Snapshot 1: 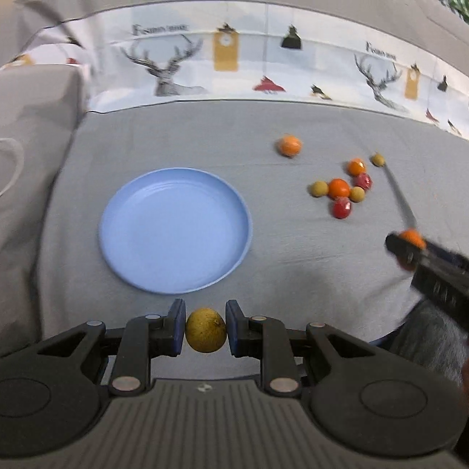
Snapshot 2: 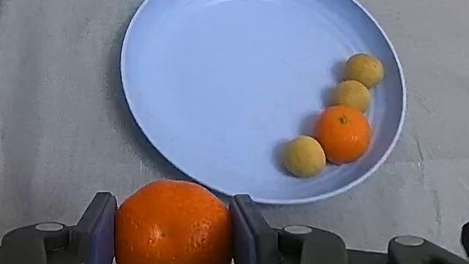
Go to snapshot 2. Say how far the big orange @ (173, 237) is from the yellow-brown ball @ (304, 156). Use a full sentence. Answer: The Euclidean distance from the big orange @ (173, 237) to the yellow-brown ball @ (304, 156) measures 7.9 in.
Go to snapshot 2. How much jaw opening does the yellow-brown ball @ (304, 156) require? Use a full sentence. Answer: From the image, the width of the yellow-brown ball @ (304, 156) is estimated at 1.1 in.
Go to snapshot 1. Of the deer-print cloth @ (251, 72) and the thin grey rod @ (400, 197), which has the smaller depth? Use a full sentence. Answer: In the comparison between the deer-print cloth @ (251, 72) and the thin grey rod @ (400, 197), the closer to the camera is the thin grey rod.
